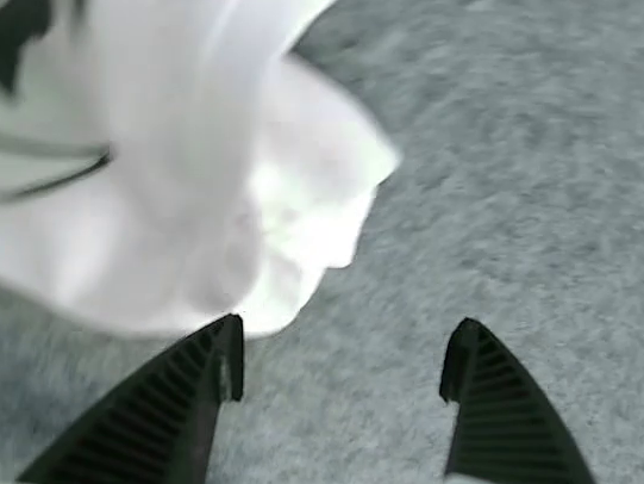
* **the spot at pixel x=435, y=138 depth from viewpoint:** 190 mm.
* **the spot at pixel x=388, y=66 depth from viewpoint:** 184 mm.
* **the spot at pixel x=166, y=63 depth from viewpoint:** 174 mm.
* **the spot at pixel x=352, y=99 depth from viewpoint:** 186 mm.
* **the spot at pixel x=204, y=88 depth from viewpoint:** 176 mm.
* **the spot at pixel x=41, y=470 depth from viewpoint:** 78 mm.
